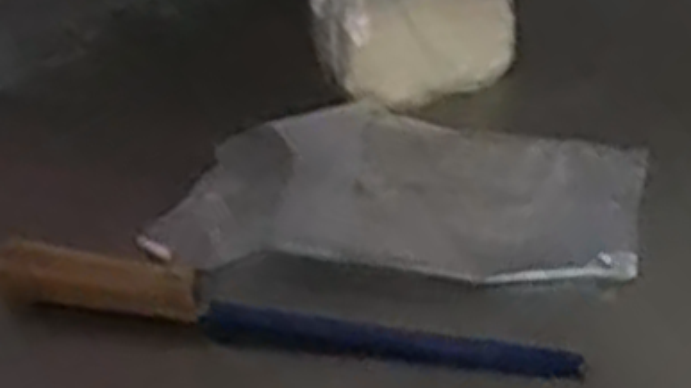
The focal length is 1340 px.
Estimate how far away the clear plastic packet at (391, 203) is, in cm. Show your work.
Edge pixels: (143, 229), (639, 258)
Real size ≈ 27.9 cm
Size in the image = √((639 - 143)² + (258 - 229)²) = 497 px
Depth = focal length · real size / size in the image = 1340 · 27.9 / 497 = 75.2 cm
